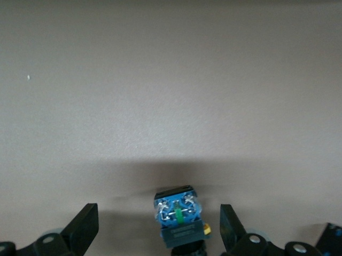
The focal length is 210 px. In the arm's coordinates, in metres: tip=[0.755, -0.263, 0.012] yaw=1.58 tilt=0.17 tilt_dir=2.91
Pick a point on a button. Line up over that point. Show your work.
Button: pixel (177, 216)
Spot straight below the gripper: (159, 208)
Offset right in the picture: about 0.014 m
Offset up in the picture: about -0.006 m
Picture right, in the arm's axes = (cos(yaw), sin(yaw)) = (cos(1.58), sin(1.58)) = (-0.009, 1.000)
Picture up, in the arm's axes = (-sin(yaw), cos(yaw)) = (-1.000, -0.009)
Move = offset right * picture right + offset up * picture up = 0.014 * (-0.009, 1.000) + (-0.006) * (-1.000, -0.009) = (0.006, 0.014) m
Target = tip + move = (0.755, -0.263) + (0.006, 0.014) = (0.761, -0.249) m
Distance to move = sqrt(0.006^2 + 0.014^2) = 0.015 m
Lined up to begin with (within 0.02 m)? 0.015 < 0.02, so yes
